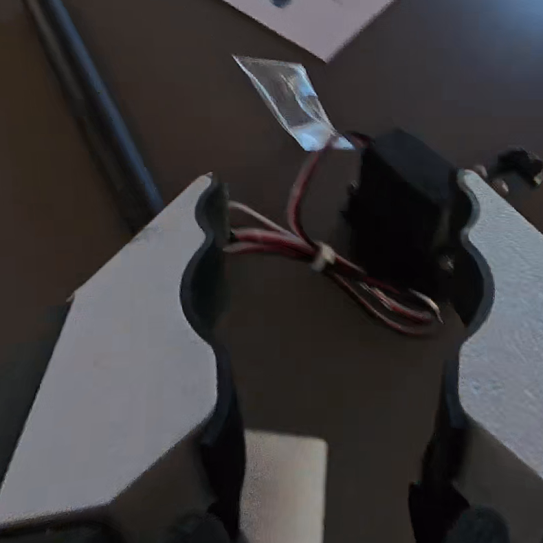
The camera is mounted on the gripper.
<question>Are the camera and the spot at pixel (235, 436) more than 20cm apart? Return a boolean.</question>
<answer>False</answer>
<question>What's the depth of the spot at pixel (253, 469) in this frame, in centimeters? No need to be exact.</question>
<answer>19cm.</answer>
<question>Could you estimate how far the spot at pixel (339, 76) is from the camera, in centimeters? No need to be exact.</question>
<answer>28cm.</answer>
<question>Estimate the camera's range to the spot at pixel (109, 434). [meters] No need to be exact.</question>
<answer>0.08m.</answer>
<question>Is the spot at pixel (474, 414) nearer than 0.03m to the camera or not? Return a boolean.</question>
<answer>False</answer>
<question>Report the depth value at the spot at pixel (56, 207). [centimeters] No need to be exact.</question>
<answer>23cm.</answer>
